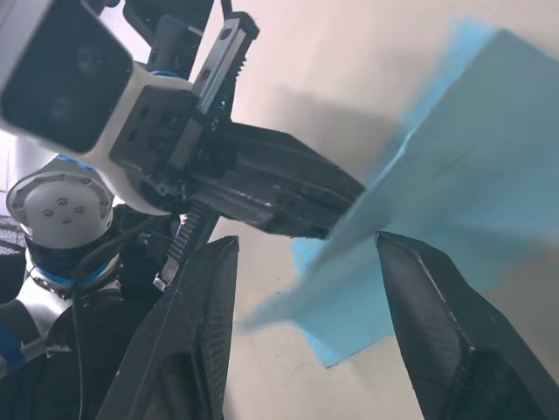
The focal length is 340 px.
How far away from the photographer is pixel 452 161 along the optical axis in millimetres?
86

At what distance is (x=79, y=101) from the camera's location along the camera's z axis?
10.4 centimetres

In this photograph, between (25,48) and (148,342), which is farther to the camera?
(25,48)

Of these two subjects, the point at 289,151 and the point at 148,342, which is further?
the point at 289,151

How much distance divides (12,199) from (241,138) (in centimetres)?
16.8

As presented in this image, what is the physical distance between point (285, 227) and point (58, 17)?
87 mm

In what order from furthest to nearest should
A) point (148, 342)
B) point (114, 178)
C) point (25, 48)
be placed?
point (114, 178) > point (25, 48) > point (148, 342)

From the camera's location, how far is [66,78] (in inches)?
3.93

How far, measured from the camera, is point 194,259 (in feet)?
0.250

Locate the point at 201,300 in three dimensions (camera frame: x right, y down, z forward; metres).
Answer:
(-0.015, 0.017, 0.063)

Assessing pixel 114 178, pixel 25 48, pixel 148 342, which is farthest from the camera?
pixel 114 178

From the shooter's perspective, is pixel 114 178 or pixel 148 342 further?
pixel 114 178

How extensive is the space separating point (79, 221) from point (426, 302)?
226 mm

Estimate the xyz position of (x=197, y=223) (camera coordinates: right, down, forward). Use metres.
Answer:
(-0.035, 0.007, 0.147)

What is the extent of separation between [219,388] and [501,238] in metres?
0.078

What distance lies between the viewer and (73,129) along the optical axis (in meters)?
0.105

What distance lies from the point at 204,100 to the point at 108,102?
32mm

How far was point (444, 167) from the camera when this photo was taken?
8.6 centimetres

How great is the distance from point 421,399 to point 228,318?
0.043 m

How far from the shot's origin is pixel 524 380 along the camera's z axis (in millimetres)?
51

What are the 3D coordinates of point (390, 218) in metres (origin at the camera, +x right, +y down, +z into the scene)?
(0.030, 0.003, 0.093)

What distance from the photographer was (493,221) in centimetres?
8.6

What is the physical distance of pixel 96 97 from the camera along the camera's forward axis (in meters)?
0.108
